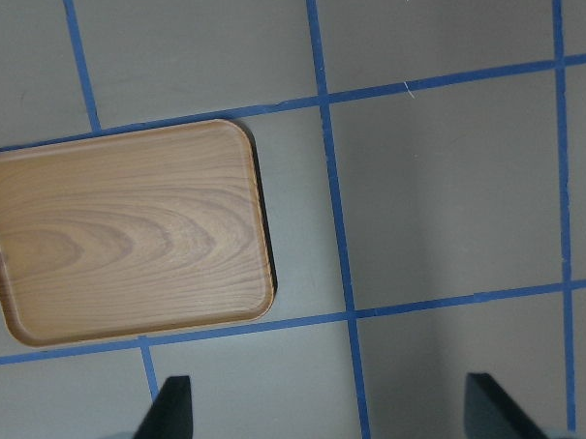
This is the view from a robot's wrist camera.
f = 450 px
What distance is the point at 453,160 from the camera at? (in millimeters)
478 millimeters

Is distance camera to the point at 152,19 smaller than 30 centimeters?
no

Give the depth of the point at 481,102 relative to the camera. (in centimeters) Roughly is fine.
47 centimeters

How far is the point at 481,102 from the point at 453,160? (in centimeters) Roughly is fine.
6 centimeters

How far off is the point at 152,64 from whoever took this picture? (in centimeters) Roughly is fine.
46 centimeters

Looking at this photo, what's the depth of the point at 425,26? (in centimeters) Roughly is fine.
45 centimeters

